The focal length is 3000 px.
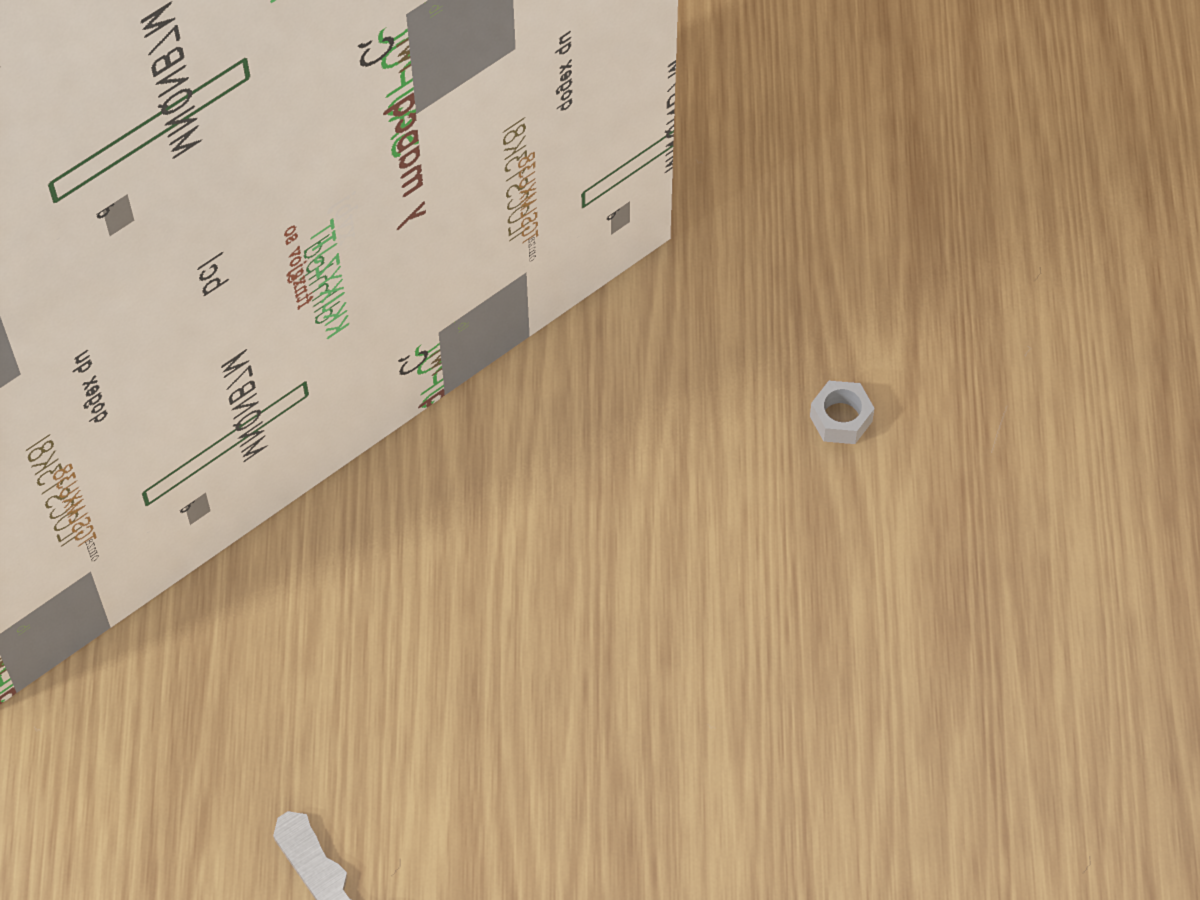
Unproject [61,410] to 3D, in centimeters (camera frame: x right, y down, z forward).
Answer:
(-10.8, -0.8, 59.9)

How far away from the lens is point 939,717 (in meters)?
0.67

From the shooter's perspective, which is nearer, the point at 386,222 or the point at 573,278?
the point at 386,222

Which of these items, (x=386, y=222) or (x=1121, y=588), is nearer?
(x=386, y=222)

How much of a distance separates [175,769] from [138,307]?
12.6cm

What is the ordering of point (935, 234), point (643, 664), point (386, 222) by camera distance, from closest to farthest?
1. point (386, 222)
2. point (643, 664)
3. point (935, 234)

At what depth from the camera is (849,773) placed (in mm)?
666

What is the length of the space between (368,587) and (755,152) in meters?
0.15

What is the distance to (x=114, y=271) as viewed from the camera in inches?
22.61

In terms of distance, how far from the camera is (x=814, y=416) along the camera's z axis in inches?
27.72

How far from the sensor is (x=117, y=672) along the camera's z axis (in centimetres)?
67.8

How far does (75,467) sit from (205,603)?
0.08 metres

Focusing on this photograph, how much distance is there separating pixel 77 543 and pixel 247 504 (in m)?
0.05

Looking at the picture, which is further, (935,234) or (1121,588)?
(935,234)

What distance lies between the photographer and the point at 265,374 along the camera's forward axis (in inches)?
25.36

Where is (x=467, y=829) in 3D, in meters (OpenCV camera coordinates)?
(-0.029, 0.084, 0.660)

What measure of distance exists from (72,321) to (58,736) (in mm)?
130

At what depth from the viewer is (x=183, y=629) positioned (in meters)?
0.68

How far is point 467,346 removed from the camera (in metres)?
0.70

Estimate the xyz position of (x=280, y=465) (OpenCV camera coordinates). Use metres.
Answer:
(-0.073, 0.004, 0.680)

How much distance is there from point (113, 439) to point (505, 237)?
0.10 metres

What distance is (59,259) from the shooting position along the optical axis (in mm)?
559

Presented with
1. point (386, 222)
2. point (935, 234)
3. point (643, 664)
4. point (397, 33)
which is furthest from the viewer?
point (935, 234)
